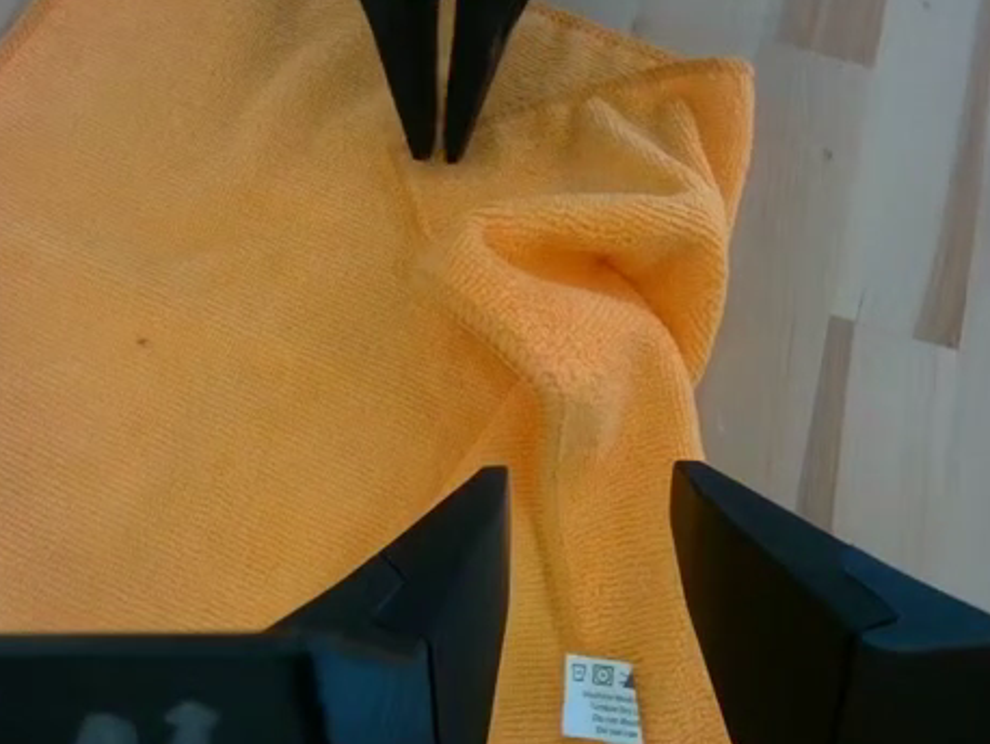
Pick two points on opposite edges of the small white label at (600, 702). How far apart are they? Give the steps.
Physical size ≈ 2.0 cm
Opposite edges: (565, 701), (638, 705)
Size in the image = √((638 - 565)² + (705 - 701)²) = 73 px
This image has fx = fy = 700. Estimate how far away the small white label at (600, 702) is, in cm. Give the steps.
Depth = focal length × physical size / size in the image = 700 × 2.0 / 73 = 19.2 cm
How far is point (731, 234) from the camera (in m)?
0.238
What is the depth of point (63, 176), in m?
0.238
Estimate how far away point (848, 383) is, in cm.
22.6
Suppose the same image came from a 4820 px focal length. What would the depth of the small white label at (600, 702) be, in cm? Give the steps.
Depth = focal length × physical size / size in the image = 4820 × 2.0 / 73 = 132.1 cm
